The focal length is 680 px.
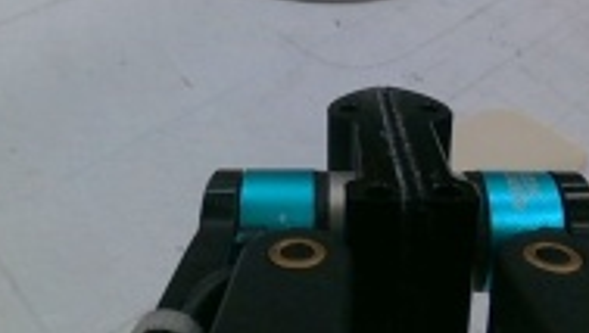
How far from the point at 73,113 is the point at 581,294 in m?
0.188

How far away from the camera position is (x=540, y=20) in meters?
0.274

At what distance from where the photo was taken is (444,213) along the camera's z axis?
74mm

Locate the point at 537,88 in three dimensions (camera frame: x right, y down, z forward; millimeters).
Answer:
(91, -29, 247)

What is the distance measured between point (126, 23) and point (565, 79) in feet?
0.547

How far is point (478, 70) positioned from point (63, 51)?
0.151 m

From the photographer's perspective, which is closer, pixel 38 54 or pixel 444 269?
pixel 444 269

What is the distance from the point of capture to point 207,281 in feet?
0.238

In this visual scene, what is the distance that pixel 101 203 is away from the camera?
200 mm

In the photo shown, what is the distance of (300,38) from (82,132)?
0.287 feet

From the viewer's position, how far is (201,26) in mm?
253

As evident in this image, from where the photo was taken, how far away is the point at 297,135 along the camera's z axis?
0.223 meters

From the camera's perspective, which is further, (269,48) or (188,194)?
(269,48)

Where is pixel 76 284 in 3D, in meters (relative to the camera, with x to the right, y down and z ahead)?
(-0.057, 0.031, 0.183)

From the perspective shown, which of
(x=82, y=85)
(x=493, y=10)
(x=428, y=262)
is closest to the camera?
(x=428, y=262)

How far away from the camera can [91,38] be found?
0.244m

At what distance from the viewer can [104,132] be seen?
216mm

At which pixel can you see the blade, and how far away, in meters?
[534, 144], 0.229 meters
